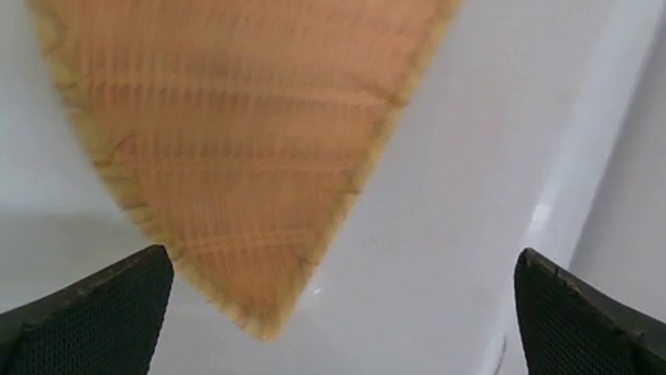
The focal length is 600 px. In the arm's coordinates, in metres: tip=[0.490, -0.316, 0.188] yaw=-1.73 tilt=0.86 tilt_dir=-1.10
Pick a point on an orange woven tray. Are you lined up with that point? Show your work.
Orange woven tray: at (219, 79)
Going straight down, the gripper lands at: (122, 130)
Error right in the picture ≈ 0.051 m
Error up in the picture ≈ 0.010 m
Picture right, in the arm's axes = (cos(yaw), sin(yaw)) = (cos(-1.73), sin(-1.73)) = (-0.159, -0.987)
Picture up, in the arm's axes = (-sin(yaw), cos(yaw)) = (0.987, -0.159)
Move = error right × picture right + error up × picture up = 0.051 × (-0.159, -0.987) + 0.010 × (0.987, -0.159) = (0.002, -0.052) m
New position = tip + move = (0.490, -0.316) + (0.002, -0.052) = (0.492, -0.368) m
Distance to move = √(0.002² + (-0.052)²) = 0.052 m
Lined up (within 0.02 m)? 0.052 ≥ 0.02, so no
